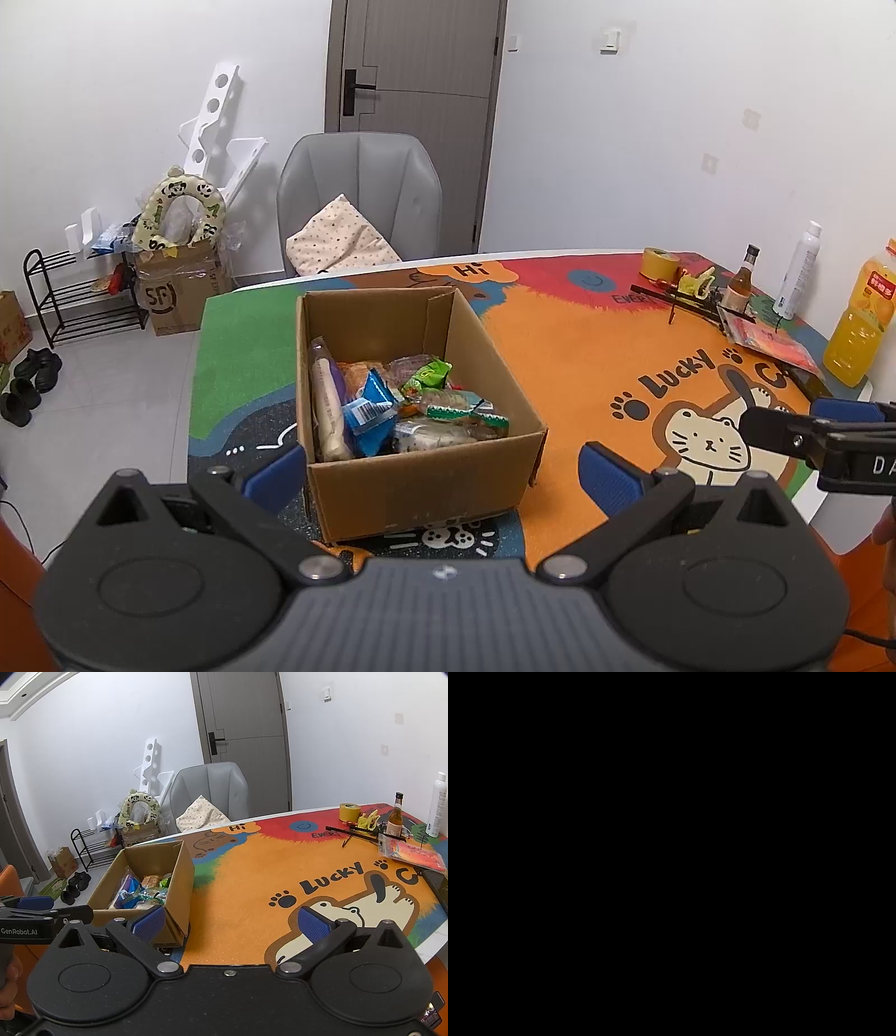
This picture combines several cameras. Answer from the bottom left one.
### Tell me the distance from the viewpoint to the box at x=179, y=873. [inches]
Estimated at 14.2in.

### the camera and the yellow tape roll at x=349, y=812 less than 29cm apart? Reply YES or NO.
NO

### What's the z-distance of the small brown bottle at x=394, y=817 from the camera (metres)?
It's 0.484m away.

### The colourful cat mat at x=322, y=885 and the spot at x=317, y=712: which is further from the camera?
The spot at x=317, y=712, by depth.

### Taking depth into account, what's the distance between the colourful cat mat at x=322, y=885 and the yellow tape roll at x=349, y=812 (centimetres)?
approx 36.5cm

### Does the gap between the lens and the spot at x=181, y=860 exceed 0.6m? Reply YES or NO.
NO

